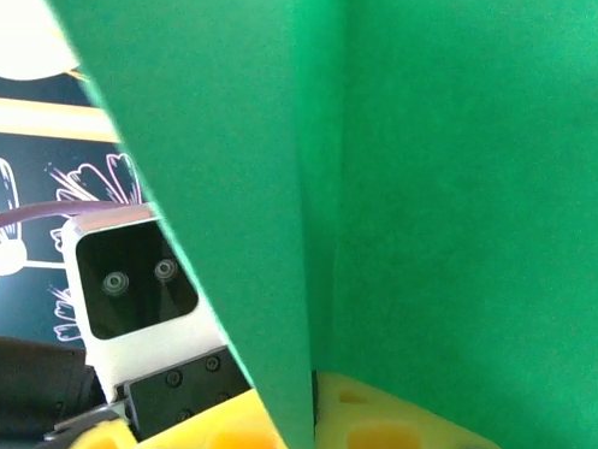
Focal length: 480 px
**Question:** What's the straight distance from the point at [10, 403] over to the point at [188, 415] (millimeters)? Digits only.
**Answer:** 96

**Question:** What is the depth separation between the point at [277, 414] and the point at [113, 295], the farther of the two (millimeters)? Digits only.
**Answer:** 107

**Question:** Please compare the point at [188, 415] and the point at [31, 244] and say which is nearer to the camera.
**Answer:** point at [188, 415]

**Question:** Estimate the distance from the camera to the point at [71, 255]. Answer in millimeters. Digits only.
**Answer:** 163

